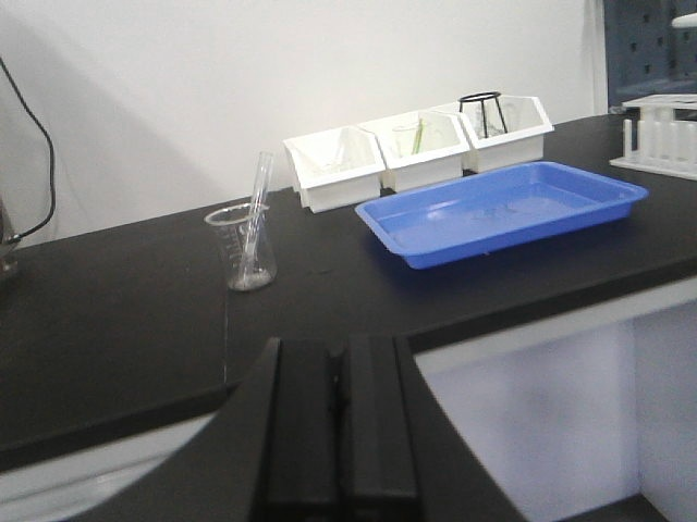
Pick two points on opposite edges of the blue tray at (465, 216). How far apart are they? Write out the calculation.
Real span ~ 33.0 cm
Opposite edges: (379, 238), (618, 180)
Span in pixels = sqrt((618 - 379)**2 + (238 - 180)**2) = 246 px
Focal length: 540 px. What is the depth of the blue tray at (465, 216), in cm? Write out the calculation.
Distance = focal length * real span / span in pixels = 540 * 33.0 / 246 = 72.4 cm
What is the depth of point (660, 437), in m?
1.041
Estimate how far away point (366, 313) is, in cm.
57.2
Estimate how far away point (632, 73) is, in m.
1.261
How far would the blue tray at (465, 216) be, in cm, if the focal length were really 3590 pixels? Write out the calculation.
Distance = focal length * real span / span in pixels = 3590 * 33.0 / 246 = 481.6 cm
